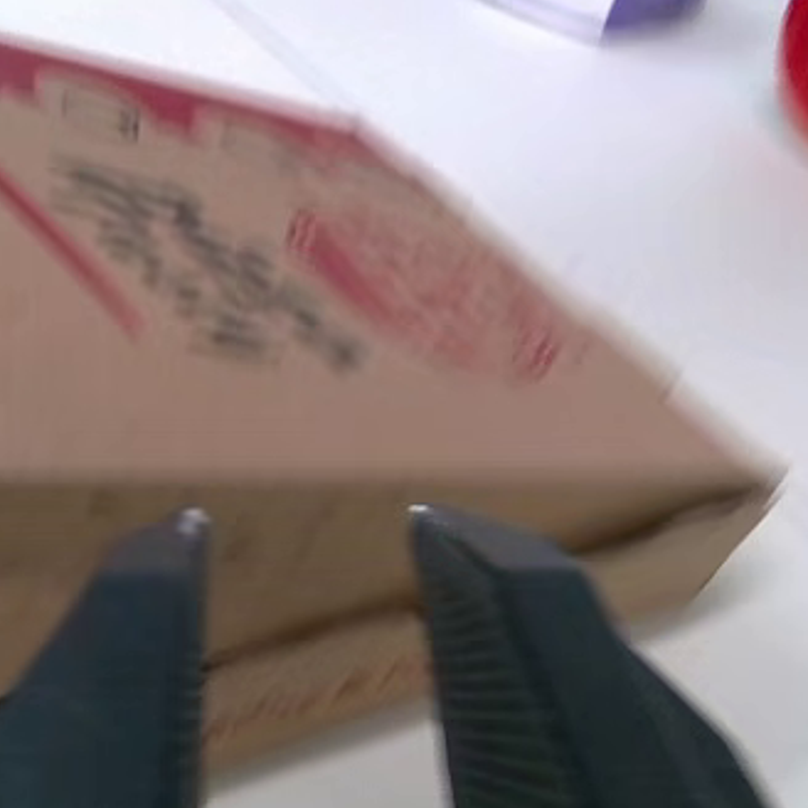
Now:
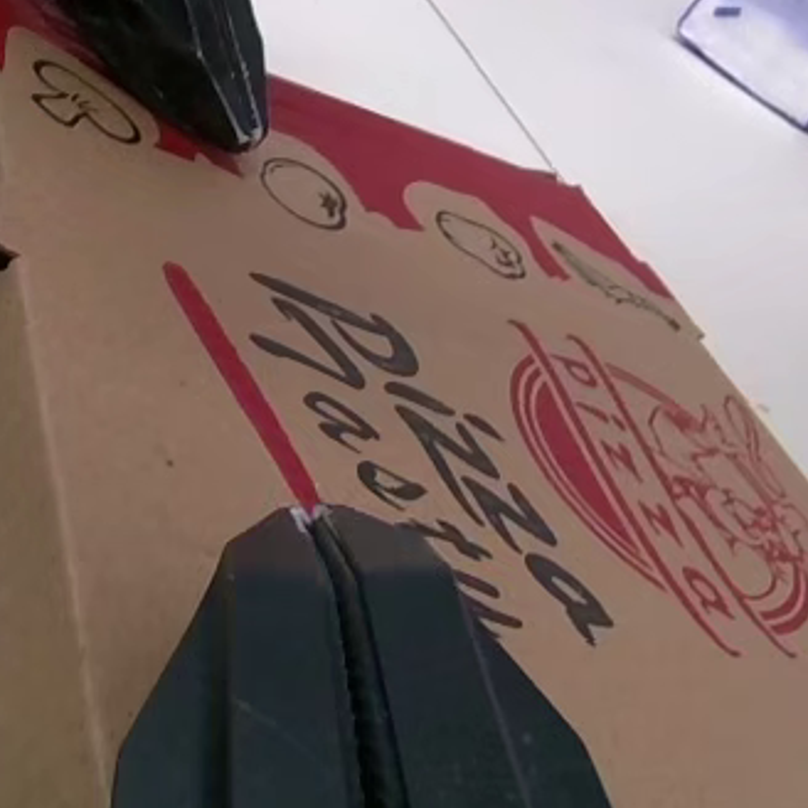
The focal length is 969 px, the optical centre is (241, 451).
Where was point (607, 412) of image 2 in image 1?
[375, 247]
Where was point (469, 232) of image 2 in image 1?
[256, 141]
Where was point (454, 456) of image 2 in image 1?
[229, 275]
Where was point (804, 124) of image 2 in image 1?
[600, 30]
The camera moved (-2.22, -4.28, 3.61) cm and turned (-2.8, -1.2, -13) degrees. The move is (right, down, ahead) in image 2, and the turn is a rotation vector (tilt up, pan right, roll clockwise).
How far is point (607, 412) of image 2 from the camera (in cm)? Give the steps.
In image 1: (375, 247)
Lens distortion: small
With the camera's turn undone = (375, 247) rotated by (2.8, 1.2, 13) degrees = (446, 235)
Parallax in y = 235 − 412 = -177 px
Pixels from centre = 235 − 451 = -216 px
Depth = (focal length × move down − pixels from centre × move ahead) ÷ parallax = (969 × (-4.28) − (-216) × 3.61) ÷ (-177) = (-4147.32 − (-779.76)) ÷ (-177) = -3367.56 ÷ (-177) = 19.0 cm
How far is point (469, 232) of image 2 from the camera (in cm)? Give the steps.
In image 1: (256, 141)
Lens distortion: small
With the camera's turn undone = (256, 141) rotated by (2.8, 1.2, 13) degrees = (353, 102)
Parallax in y = 102 − 232 = -130 px
Pixels from centre = 102 − 451 = -349 px
Depth = (focal length × move down − pixels from centre × move ahead) ÷ parallax = (969 × (-4.28) − (-349) × 3.61) ÷ (-130) = (-4147.32 − (-1259.89)) ÷ (-130) = -2887.43 ÷ (-130) = 22.2 cm
